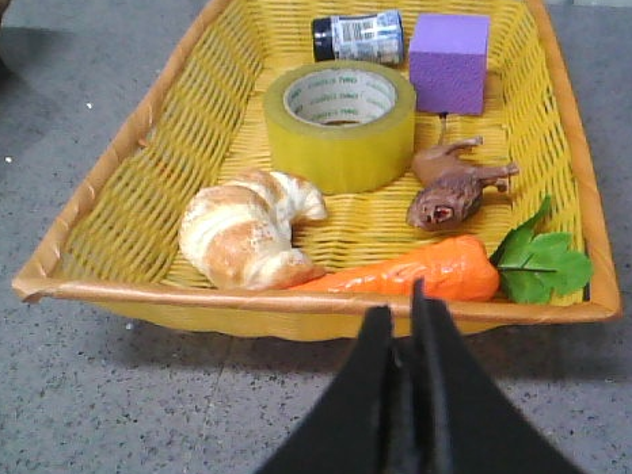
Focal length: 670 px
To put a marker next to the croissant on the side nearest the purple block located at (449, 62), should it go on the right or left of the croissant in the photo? right
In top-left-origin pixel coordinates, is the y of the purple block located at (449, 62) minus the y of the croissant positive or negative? negative
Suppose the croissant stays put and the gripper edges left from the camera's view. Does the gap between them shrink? yes
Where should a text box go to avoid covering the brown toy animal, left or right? left
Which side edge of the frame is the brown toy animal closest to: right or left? right
